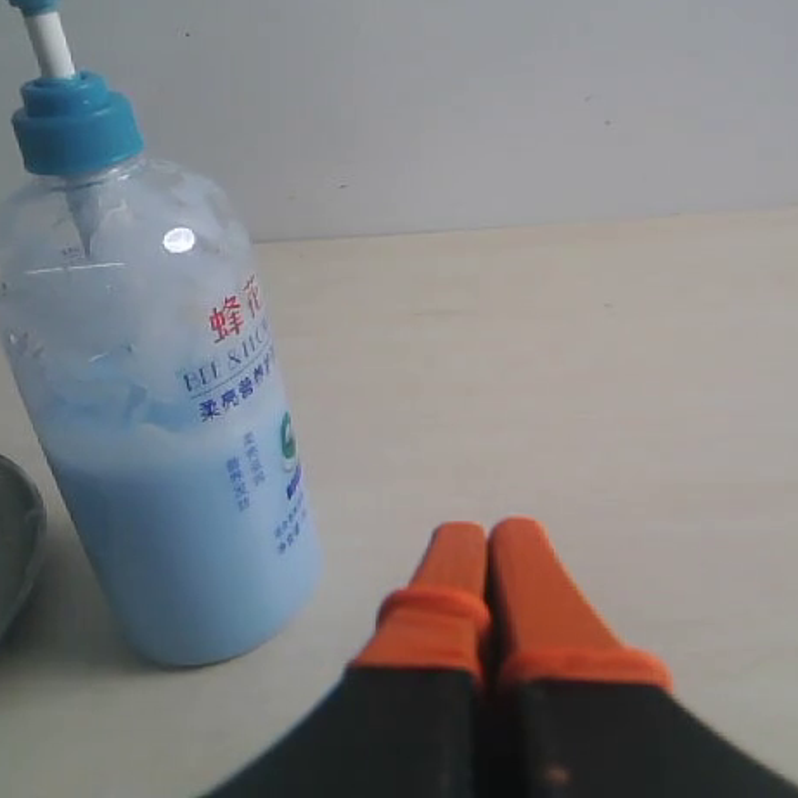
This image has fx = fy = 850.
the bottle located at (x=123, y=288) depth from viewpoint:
26.5 cm
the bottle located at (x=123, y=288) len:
22.2 cm
